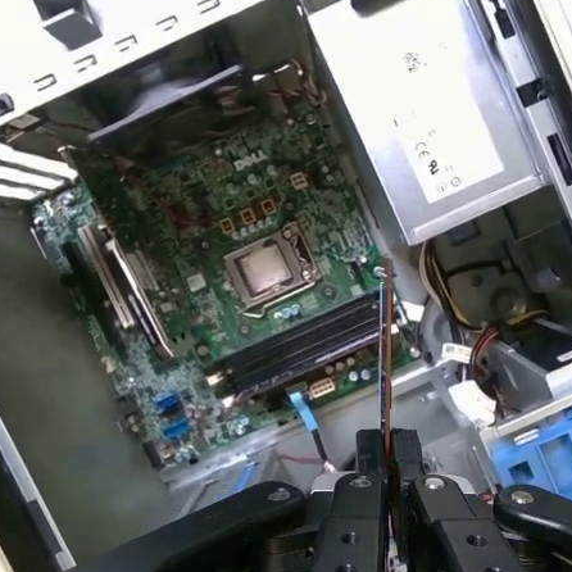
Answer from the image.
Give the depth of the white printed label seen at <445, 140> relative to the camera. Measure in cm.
I'd estimate 26.0 cm.
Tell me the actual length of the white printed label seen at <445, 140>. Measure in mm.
I'd say 75 mm.
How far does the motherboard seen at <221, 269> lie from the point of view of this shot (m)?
Approximately 0.409 m.
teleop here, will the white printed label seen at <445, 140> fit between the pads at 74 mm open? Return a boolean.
true
